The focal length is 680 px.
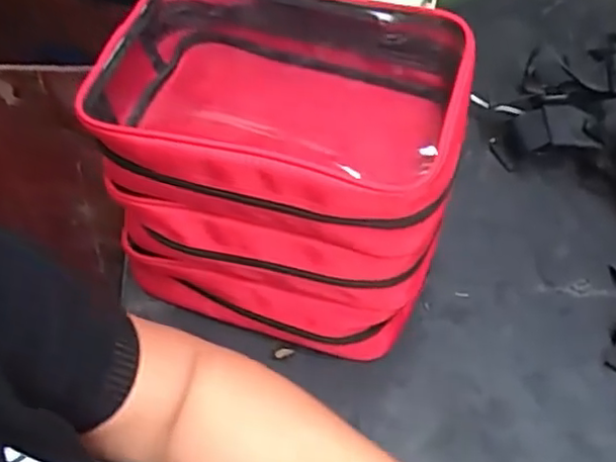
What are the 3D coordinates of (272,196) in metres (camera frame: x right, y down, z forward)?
(-0.022, -0.021, 0.419)

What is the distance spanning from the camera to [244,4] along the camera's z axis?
0.51 m

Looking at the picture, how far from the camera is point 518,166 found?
700mm

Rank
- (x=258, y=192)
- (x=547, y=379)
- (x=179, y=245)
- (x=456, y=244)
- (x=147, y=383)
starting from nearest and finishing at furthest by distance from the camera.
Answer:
(x=147, y=383) < (x=258, y=192) < (x=179, y=245) < (x=547, y=379) < (x=456, y=244)

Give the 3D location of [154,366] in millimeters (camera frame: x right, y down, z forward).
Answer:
(-78, 69, 346)

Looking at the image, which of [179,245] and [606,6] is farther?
[606,6]

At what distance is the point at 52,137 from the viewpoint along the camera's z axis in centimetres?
112.4

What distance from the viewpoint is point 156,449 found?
34.1 cm

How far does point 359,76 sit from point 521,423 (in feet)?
0.98

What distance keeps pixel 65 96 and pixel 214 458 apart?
2.892 feet

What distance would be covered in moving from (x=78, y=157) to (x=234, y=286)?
0.72 m

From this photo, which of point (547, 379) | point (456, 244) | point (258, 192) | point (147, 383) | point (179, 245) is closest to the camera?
point (147, 383)

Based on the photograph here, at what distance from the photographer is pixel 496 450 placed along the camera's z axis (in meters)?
0.51

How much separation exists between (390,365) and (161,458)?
24.9 cm

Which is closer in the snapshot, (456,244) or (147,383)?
(147,383)

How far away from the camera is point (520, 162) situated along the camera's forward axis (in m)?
0.70

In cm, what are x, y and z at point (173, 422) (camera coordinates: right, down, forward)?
(-6.7, 9.6, 33.9)

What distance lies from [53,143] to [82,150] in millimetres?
47

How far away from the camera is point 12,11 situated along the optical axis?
166.1cm

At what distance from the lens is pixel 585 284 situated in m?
0.61

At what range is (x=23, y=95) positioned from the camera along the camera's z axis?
3.479 feet

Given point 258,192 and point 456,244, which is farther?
point 456,244

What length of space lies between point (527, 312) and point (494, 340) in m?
0.04
